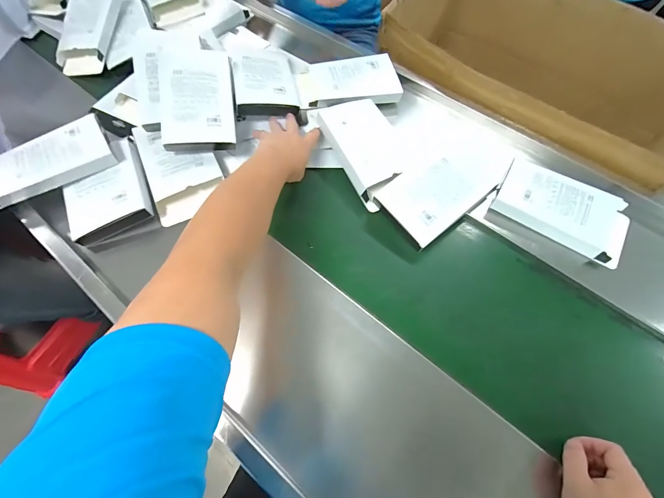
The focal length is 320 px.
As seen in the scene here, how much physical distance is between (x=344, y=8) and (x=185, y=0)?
0.519m

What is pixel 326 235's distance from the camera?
0.554 metres

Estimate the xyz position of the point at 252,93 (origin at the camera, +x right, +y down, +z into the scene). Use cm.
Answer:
(-15.1, -29.6, 61.5)

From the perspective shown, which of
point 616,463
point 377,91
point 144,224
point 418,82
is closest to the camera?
point 616,463

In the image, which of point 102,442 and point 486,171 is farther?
point 486,171

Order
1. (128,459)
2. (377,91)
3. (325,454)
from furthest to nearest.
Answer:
(377,91) → (325,454) → (128,459)

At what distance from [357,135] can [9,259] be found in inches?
30.27

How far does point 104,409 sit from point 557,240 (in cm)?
62.4

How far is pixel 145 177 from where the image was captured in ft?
1.840

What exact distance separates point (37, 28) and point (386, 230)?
999 mm

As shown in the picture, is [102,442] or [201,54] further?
[201,54]

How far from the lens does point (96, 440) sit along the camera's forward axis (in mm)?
175

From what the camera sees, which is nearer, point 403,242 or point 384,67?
point 403,242

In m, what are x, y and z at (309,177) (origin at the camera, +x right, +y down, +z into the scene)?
(-0.041, -0.134, 0.599)

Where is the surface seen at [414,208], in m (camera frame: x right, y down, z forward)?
(0.136, -0.067, 0.533)

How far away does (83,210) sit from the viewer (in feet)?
1.694

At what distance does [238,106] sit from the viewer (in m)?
0.602

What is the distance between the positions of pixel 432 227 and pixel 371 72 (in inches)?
14.85

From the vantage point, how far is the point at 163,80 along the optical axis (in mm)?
556

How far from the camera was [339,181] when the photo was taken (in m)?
0.591

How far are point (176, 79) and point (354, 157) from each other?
1.113 ft

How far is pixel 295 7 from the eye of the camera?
1.102 meters

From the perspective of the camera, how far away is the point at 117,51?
73.0 centimetres
